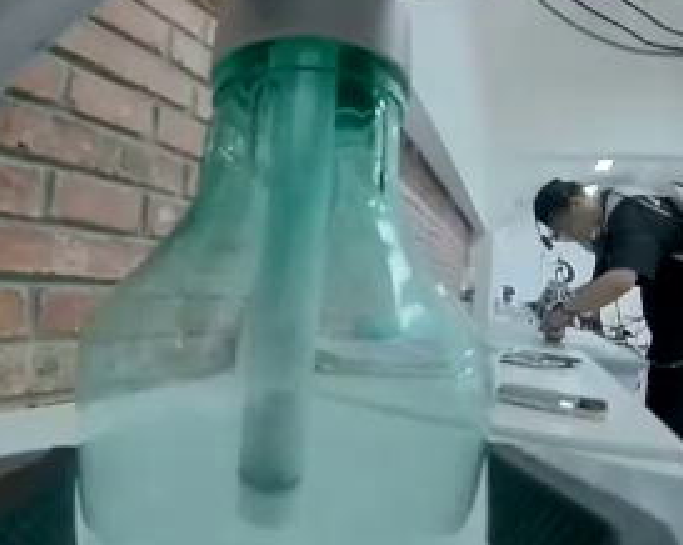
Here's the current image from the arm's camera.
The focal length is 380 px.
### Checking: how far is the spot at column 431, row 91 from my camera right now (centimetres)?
It's roughly 109.7 cm from the lens.

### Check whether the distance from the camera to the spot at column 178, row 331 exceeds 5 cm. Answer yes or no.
yes

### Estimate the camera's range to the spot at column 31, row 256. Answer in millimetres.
286 mm or so.

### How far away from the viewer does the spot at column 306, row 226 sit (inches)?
Around 3.3 in.

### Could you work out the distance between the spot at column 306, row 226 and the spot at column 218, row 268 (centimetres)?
Just about 2.2 cm.

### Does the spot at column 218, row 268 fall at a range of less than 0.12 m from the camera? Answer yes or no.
yes

